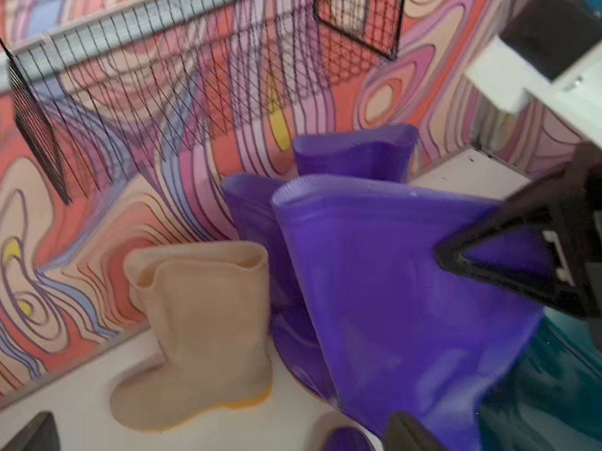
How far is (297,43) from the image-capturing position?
0.584 m

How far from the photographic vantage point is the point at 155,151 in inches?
21.12

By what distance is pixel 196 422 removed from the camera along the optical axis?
549mm

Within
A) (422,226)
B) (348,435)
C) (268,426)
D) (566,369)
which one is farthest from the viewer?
(268,426)

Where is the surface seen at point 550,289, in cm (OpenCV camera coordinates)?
(12.7, 3.1, 24.0)

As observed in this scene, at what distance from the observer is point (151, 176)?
55.3 cm

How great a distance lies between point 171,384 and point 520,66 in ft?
1.596

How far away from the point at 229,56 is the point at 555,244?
44.2 cm

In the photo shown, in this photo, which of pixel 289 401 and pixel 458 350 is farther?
pixel 289 401

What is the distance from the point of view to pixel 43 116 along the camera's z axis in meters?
0.415

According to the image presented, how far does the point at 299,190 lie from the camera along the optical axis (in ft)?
0.976

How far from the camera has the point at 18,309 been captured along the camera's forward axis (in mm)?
528

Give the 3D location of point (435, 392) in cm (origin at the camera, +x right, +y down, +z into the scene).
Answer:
(9.5, 11.6, 32.2)

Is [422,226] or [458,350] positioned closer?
[422,226]

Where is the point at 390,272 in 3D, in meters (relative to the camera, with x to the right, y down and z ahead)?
(0.059, 0.030, 0.298)

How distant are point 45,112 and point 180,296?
269 millimetres

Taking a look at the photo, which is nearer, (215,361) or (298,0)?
(215,361)

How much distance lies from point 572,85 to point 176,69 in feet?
1.419

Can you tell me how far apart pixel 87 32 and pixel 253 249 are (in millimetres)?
287

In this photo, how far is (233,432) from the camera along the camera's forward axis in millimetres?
541

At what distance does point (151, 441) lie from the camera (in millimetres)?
531

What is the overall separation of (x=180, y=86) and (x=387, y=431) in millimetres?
503

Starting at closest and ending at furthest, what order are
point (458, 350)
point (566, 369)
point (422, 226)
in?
1. point (422, 226)
2. point (458, 350)
3. point (566, 369)
